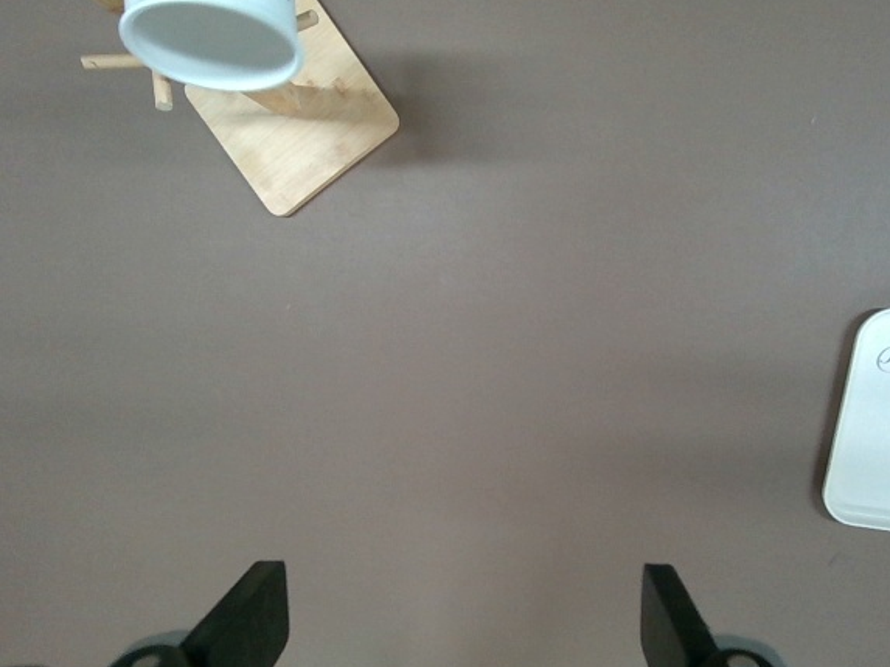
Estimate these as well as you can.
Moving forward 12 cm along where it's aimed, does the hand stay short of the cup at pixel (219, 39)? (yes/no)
yes
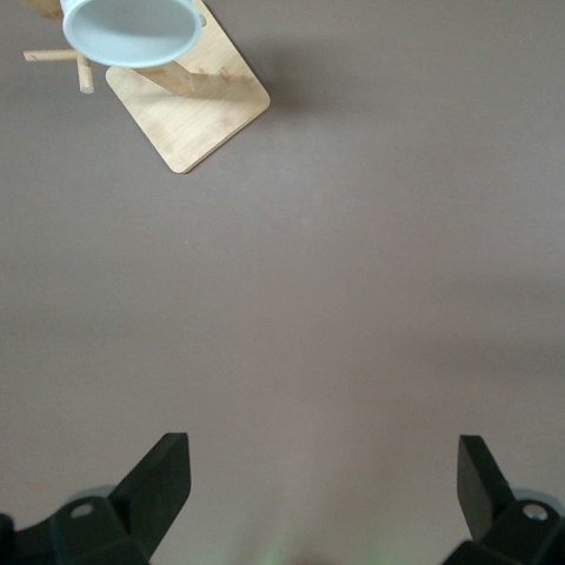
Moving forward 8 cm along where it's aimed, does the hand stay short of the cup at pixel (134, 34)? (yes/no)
yes
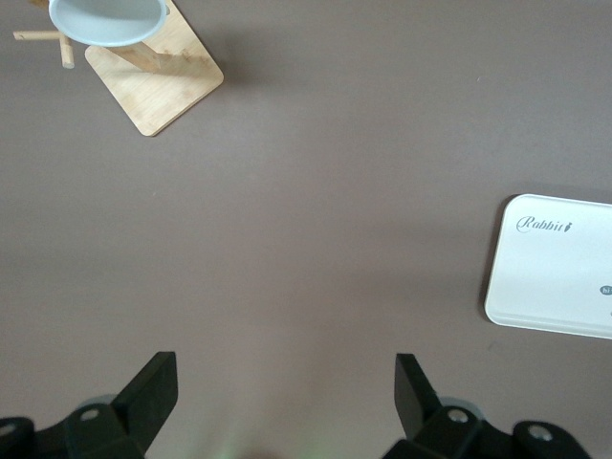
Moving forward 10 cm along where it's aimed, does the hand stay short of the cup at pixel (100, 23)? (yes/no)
yes
